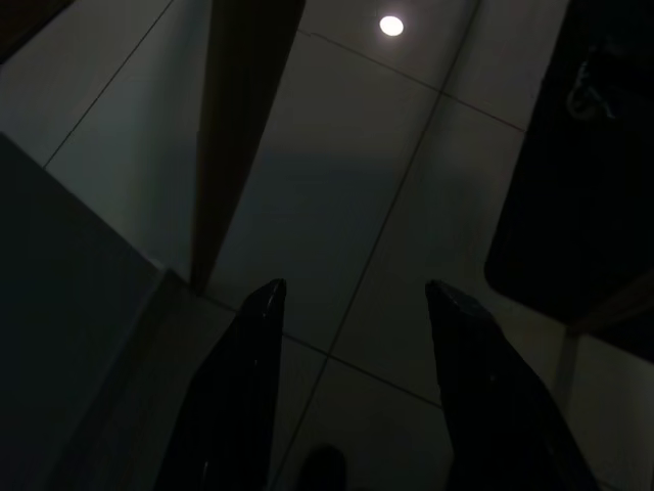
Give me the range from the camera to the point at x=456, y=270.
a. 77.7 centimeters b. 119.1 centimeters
a.

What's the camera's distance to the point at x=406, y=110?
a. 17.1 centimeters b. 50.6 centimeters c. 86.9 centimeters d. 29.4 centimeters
c.

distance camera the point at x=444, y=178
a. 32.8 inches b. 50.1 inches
a.

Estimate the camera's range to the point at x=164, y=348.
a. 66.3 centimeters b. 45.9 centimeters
a.

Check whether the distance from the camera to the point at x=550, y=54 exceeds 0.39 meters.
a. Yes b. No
a.

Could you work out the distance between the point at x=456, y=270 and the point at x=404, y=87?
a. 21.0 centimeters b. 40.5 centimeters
b.

